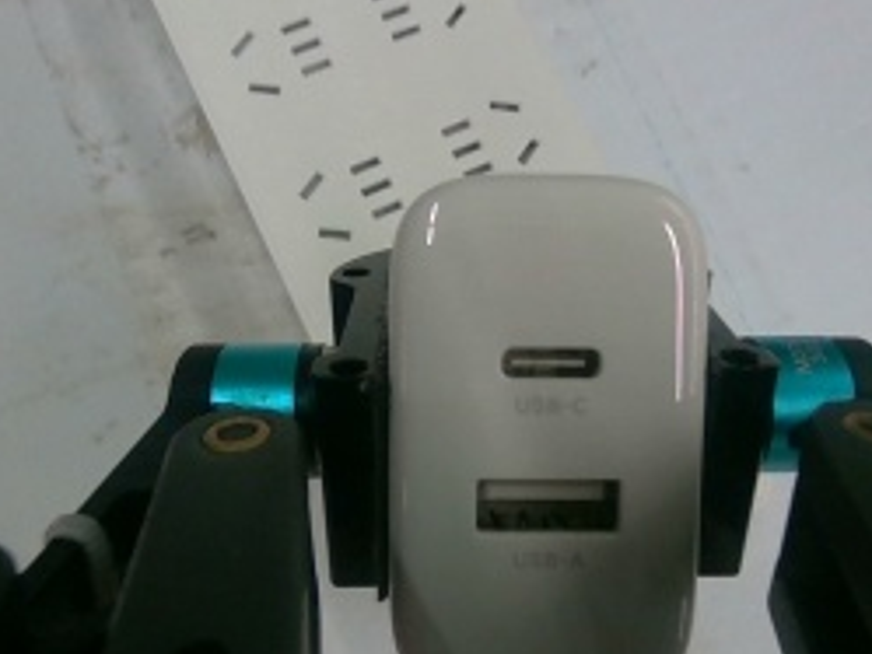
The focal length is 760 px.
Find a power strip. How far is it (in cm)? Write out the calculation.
Location: (376, 82)
Opposite edges: (221, 139), (512, 2)
Size in pixels = √((512 - 221)² + (139 - 2)²) = 322 px
True size ≈ 8.4 cm
Depth = focal length × true size / size in pixels = 760 × 8.4 / 322 = 19.8 cm
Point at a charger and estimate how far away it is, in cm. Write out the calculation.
Location: (548, 271)
Opposite edges: (390, 438), (702, 438)
Size in pixels = 702 - 390 = 312 px
True size ≈ 3.5 cm
Depth = focal length × true size / size in pixels = 760 × 3.5 / 312 = 8.5 cm
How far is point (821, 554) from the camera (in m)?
0.07
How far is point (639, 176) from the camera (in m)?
0.23
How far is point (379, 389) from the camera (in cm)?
8.8
